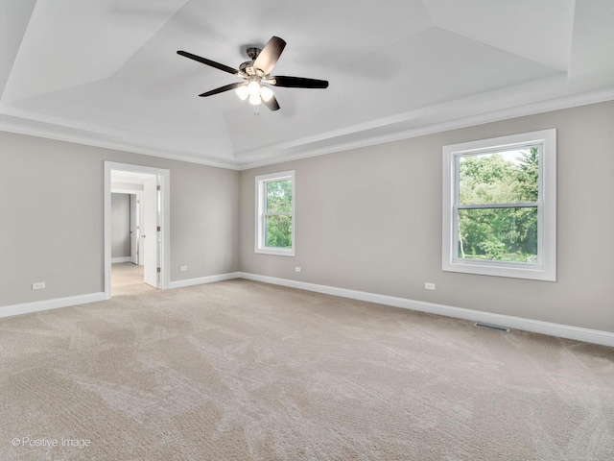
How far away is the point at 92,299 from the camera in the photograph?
492 cm

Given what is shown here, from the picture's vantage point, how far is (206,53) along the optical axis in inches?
136

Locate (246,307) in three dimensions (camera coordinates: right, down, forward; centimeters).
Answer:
(-89, 113, 464)

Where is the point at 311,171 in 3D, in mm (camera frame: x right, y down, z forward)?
(80, -1088, 5824)

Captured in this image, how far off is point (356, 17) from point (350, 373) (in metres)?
3.18

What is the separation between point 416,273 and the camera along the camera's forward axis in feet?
14.9

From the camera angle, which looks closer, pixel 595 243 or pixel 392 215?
pixel 595 243

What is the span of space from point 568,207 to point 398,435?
3.11m

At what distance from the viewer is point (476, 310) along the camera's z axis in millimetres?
4027

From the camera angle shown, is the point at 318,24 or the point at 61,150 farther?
the point at 61,150

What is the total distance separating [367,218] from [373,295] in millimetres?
1216

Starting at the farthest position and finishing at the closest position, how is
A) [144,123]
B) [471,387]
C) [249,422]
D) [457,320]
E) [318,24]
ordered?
1. [144,123]
2. [457,320]
3. [318,24]
4. [471,387]
5. [249,422]

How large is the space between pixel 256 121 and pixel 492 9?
3610 millimetres

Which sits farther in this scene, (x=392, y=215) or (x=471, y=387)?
(x=392, y=215)

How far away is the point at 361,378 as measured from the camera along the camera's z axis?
2545 millimetres

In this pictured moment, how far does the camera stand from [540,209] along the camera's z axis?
3594 mm

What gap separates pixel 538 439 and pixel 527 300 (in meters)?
2.24

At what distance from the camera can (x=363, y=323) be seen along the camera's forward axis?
3971mm

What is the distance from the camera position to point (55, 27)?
2.84 meters

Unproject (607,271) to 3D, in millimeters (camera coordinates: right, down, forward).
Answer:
(3062, 415, 3215)

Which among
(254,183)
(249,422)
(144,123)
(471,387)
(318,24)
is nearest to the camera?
(249,422)

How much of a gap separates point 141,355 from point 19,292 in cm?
274

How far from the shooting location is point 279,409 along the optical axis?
2.11m
